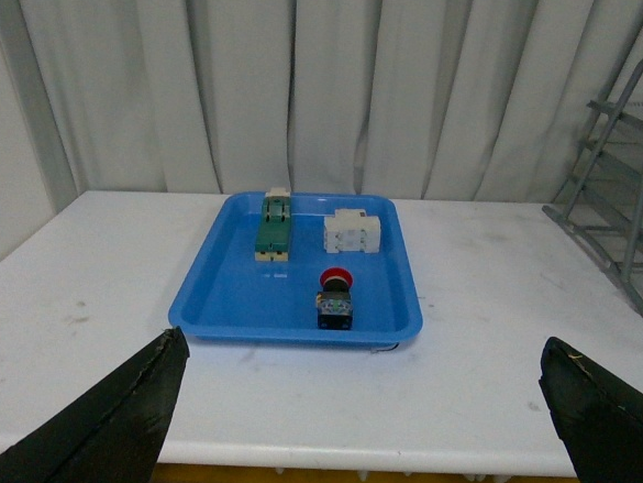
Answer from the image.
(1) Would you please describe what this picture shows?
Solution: A blue tray holding a red push button, a green and beige component and a white component sits on a white table, with pale curtains behind it and a grey metal rack to the right.
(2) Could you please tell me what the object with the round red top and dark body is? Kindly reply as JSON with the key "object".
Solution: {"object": "push button"}
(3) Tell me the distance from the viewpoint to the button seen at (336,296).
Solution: 0.476 m
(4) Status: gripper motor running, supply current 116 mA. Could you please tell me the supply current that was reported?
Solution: The reported supply current is 116 mA.
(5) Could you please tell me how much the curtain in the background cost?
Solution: I'm sorry, but I can't tell the curtain's price from a photo.
